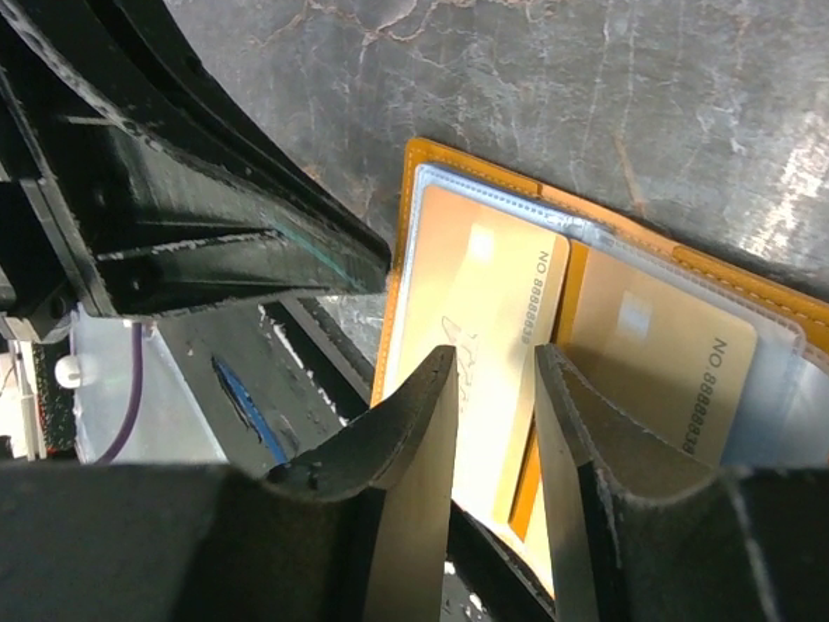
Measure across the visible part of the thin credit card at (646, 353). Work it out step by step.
Real size: about 4.2 cm
Endpoints: (572, 317), (740, 399)
Size in pixels = sqrt((740 - 572)^2 + (399 - 317)^2) = 187 px
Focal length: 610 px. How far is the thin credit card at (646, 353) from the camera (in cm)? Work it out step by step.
Distance = focal length * real size / size in pixels = 610 * 4.2 / 187 = 13.7 cm
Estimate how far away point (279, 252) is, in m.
0.182
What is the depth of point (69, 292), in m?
0.173
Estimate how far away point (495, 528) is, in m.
0.171
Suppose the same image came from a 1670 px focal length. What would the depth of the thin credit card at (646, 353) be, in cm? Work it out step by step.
Distance = focal length * real size / size in pixels = 1670 * 4.2 / 187 = 37.5 cm
